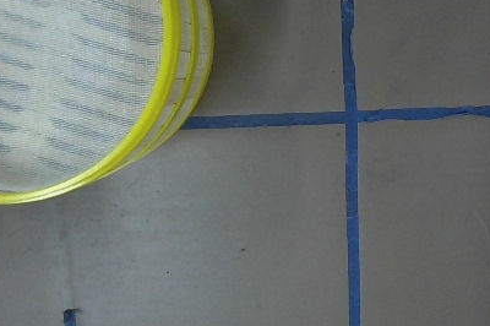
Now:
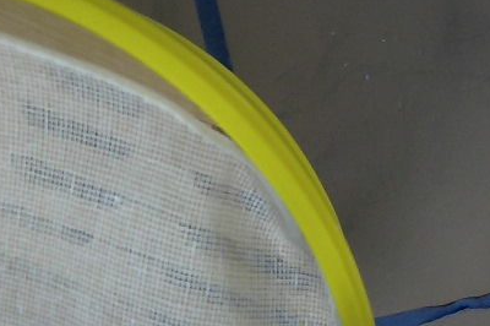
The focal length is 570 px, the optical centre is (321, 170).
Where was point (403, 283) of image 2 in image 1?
[430, 88]
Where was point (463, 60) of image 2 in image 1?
out of view
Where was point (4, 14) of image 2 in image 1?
out of view
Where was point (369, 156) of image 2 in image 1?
out of view
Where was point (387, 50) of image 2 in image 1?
out of view
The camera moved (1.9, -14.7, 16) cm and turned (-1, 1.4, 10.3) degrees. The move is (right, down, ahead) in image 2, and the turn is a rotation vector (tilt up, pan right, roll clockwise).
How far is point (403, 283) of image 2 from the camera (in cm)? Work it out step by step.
Same point in image 1: (430, 88)
Lens distortion: small
Corrected for the turn = (430, 88) rotated by (1, -1.4, -10.3) degrees = (399, 61)
Shift in y = 61 - 283 = -222 px
Pixels from centre = 61 - 170 = -109 px
Depth = (focal length * move down - pixels from centre * move ahead) / shift = (570 * (-14.7) - (-109) * 16) / (-222) = (-8379 - (-1744)) / (-222) = -6635 / (-222) = 29.9 cm
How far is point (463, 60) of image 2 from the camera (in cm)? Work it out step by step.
Same point in image 1: out of view, so can't triangulate
Estimated depth ≈ 27.6 cm
